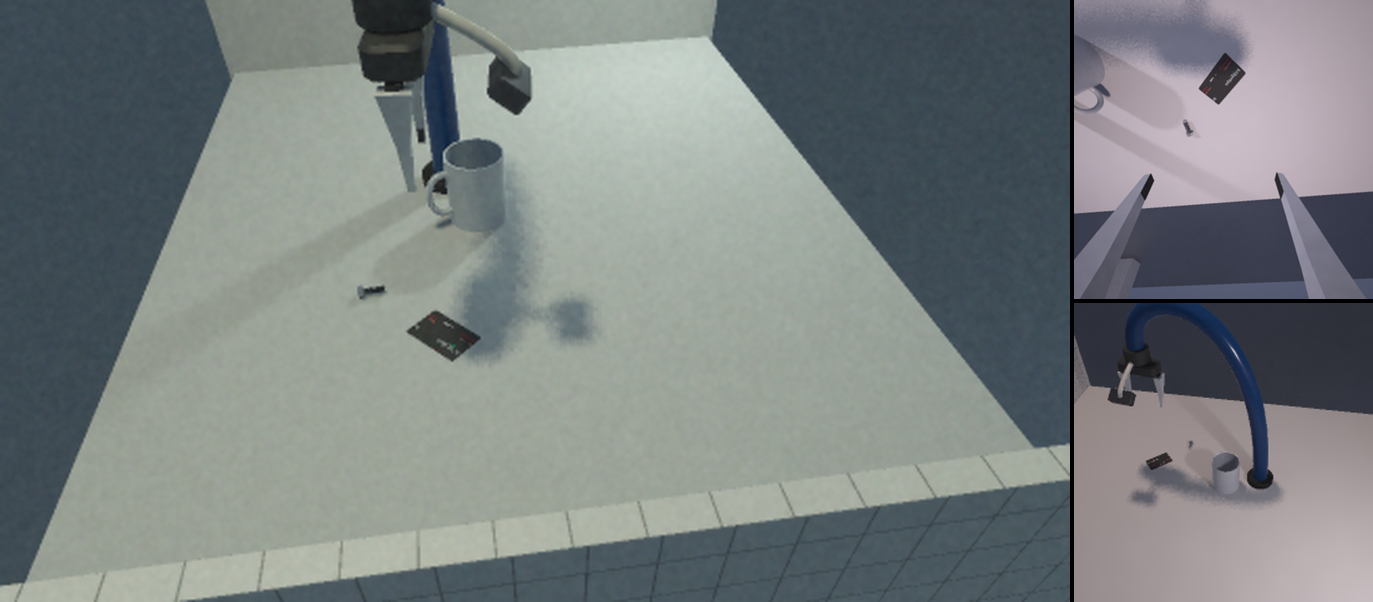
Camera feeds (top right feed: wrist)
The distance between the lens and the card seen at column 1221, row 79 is 322 mm.
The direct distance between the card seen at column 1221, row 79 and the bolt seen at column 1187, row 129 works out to 136 mm.
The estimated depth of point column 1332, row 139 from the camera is 405 mm.
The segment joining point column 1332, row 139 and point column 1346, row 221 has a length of 2078 mm.
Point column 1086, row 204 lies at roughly 605 mm from the camera.
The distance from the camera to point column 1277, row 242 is 2248 mm.
